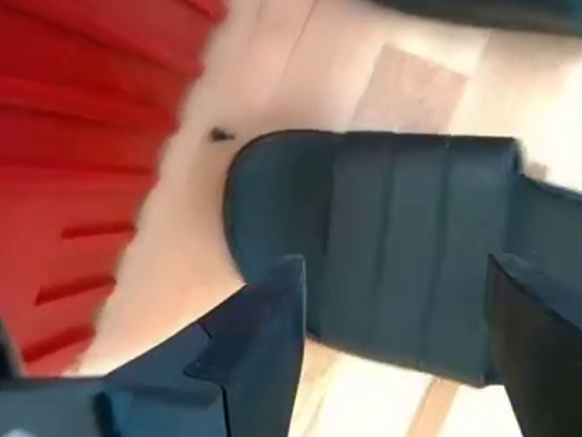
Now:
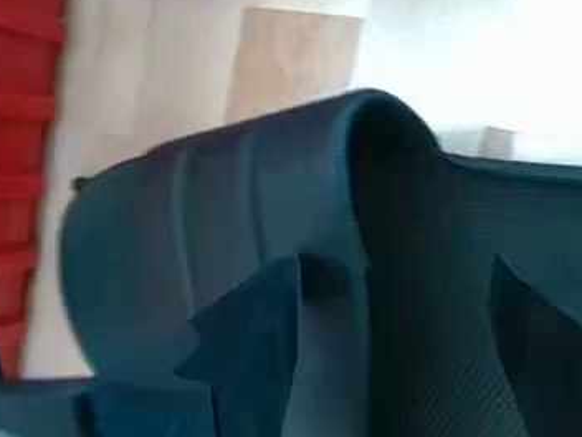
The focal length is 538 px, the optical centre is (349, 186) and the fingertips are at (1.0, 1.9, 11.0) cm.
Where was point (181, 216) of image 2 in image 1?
[377, 184]
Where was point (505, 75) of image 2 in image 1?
[549, 134]
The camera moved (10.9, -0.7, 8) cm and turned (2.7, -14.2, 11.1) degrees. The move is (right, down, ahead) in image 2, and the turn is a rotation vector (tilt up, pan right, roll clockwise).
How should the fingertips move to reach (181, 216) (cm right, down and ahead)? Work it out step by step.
Same point in image 1: (377, 184)
Lens distortion: small
With the camera's turn undone = (377, 184) rotated by (-2.7, 14.2, -11.1) degrees = (516, 191)
Parallax in x = 516 - 181 = 335 px
Pixels from centre = 516 - 349 = 167 px
Depth = (focal length * move right - pixels from centre * move ahead) / parallax = (538 * 10.9 - 167 * 8) / 335 = (5864.2 - 1336) / 335 = 4528.2 / 335 = 13.5 cm
Right of the camera = (x - centre x) * depth / focal length = (181 - 349) * 13.5 / 538 = -4.2 cm
Down from the camera = (y - centre y) * depth / focal length = (216 - 186) * 13.5 / 538 = 0.8 cm
Offset = (right, down, depth) - fingertips = (-4.2, 0.8, 13.5) - (1.0, 1.9, 11.0) = (-5.2, -1.1, 2.5) cm
Between the fingers? no
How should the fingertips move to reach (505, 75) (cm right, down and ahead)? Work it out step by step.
Same point in image 1: (549, 134)
Lens distortion: small
With the camera's turn undone = (549, 134) rotated by (-2.7, 14.2, -11.1) degrees = (703, 98)
Parallax in x = 703 - 505 = 198 px
Pixels from centre = 703 - 349 = 354 px
Depth = (focal length * move right - pixels from centre * move ahead) / parallax = (538 * 10.9 - 354 * 8) / 198 = (5864.2 - 2832) / 198 = 3032.2 / 198 = 15.3 cm
Right of the camera = (x - centre x) * depth / focal length = (505 - 349) * 15.3 / 538 = 4.4 cm
Down from the camera = (y - centre y) * depth / focal length = (75 - 186) * 15.3 / 538 = -3.2 cm
Offset = (right, down, depth) - fingertips = (4.4, -3.2, 15.3) - (1.0, 1.9, 11.0) = (3.4, -5.1, 4.3) cm
Between the fingers? no
